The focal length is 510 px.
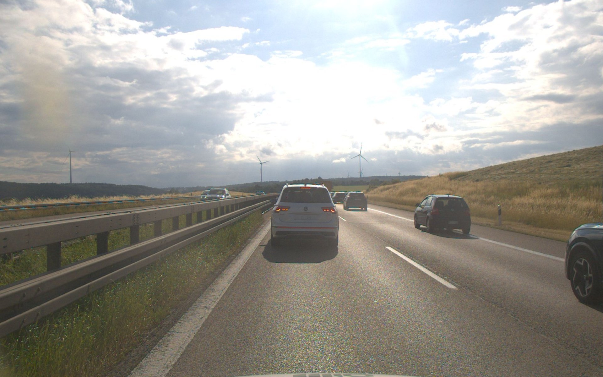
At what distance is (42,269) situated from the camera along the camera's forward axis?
577 centimetres

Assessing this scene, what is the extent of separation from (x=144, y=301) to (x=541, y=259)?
968cm

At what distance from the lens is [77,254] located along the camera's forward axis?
728cm

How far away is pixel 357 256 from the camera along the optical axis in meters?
11.9

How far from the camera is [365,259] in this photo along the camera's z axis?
37.1 ft

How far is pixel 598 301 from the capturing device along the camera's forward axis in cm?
696

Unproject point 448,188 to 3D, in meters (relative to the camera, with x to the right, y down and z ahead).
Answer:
(20.67, 0.45, 73.49)

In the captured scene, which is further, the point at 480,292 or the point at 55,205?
the point at 55,205

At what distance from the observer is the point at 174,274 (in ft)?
24.4

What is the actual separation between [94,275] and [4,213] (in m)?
27.6

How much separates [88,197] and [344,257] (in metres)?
34.4

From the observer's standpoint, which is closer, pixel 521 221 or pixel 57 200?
pixel 521 221

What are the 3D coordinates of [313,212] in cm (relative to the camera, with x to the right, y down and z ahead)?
(19, 66, 1275)

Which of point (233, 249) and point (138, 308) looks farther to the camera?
point (233, 249)

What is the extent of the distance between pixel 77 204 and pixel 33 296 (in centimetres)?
3673

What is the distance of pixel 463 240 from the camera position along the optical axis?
16.6 m

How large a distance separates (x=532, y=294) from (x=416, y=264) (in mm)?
3264

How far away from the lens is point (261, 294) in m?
7.49

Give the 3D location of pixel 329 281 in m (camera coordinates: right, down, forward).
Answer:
(0.38, 1.54, 8.50)

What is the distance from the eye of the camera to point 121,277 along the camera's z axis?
234 inches

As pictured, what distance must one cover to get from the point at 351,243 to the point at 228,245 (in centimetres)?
405

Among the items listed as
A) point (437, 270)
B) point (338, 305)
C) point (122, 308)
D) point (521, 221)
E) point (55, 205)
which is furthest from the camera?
point (55, 205)

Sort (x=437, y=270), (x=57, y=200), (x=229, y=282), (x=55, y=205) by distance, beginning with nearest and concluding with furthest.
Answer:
(x=229, y=282)
(x=437, y=270)
(x=55, y=205)
(x=57, y=200)
